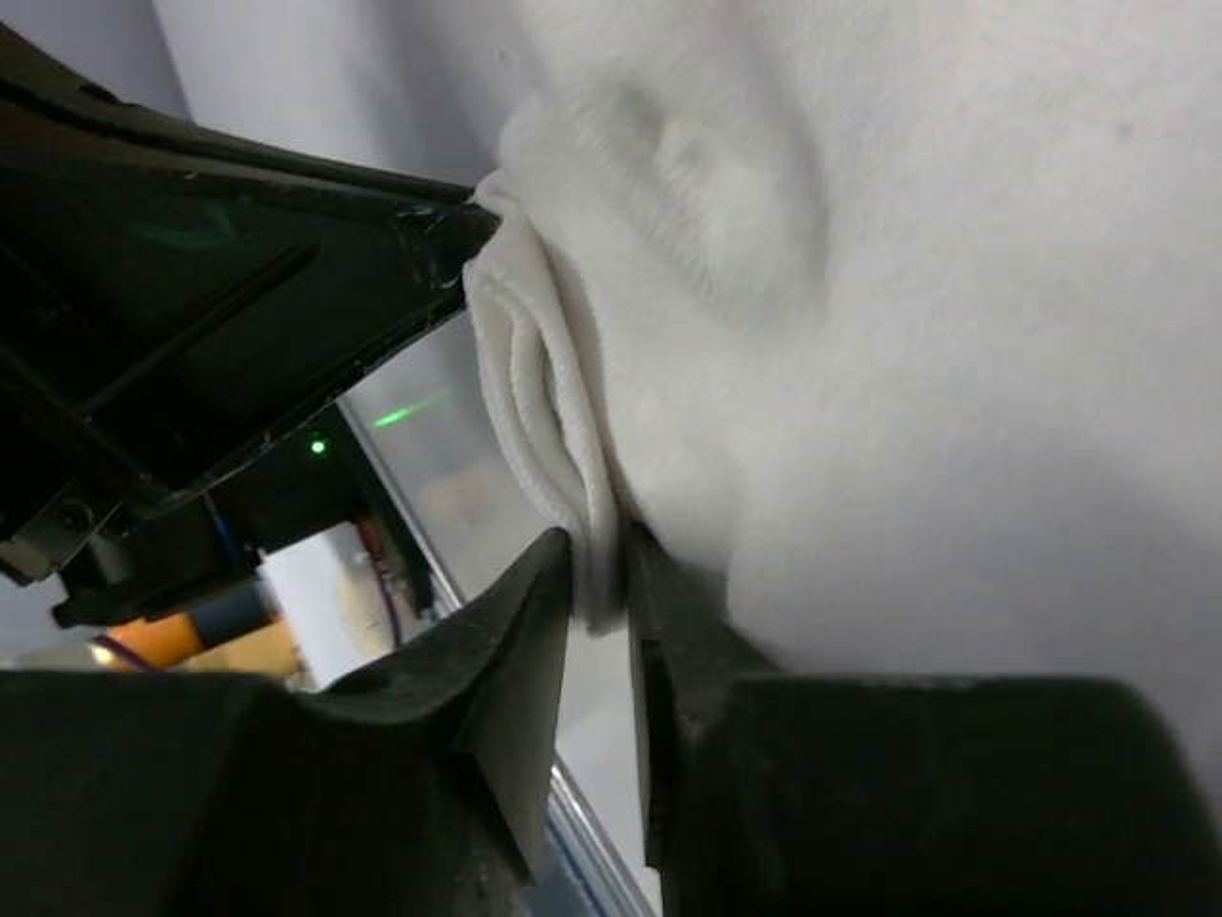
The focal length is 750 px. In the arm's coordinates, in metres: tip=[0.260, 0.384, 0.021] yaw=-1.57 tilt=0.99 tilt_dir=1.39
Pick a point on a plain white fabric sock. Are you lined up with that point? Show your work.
Plain white fabric sock: pixel (846, 285)
Spot straight below the gripper: (637, 529)
Error right in the picture ≈ 0.038 m
Error up in the picture ≈ 0.073 m
Picture right, in the arm's axes = (cos(yaw), sin(yaw)) = (cos(-1.57), sin(-1.57)) = (0.001, -1.000)
Picture up, in the arm's axes = (-sin(yaw), cos(yaw)) = (1.000, 0.001)
Move = error right × picture right + error up × picture up = 0.038 × (0.001, -1.000) + 0.073 × (1.000, 0.001) = (0.073, -0.038) m
Target = tip + move = (0.260, 0.384) + (0.073, -0.038) = (0.333, 0.346) m
Length of the move = √(0.073² + (-0.038)²) = 0.082 m
Lined up (within 0.02 m)? 0.082 ≥ 0.02, so no
